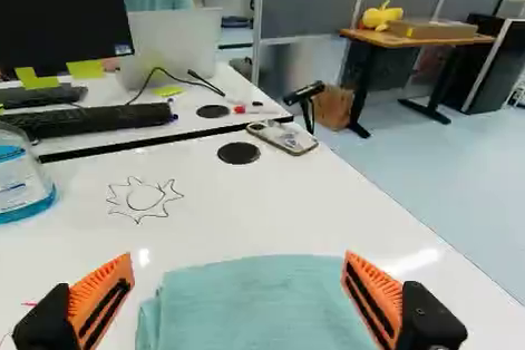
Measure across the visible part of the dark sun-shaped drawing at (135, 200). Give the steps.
True span: about 12.1 cm
Endpoints: (106, 200), (178, 200)
Apparent span = 178 - 106 = 72 px
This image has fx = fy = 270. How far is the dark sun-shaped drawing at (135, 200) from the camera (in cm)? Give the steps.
Depth = focal length * true span / apparent span = 270 * 12.1 / 72 = 45.4 cm
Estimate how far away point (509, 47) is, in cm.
233.3
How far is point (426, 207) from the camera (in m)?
1.604
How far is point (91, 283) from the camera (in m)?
0.140
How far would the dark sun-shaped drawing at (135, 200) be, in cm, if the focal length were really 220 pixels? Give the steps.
Depth = focal length * true span / apparent span = 220 * 12.1 / 72 = 37.0 cm
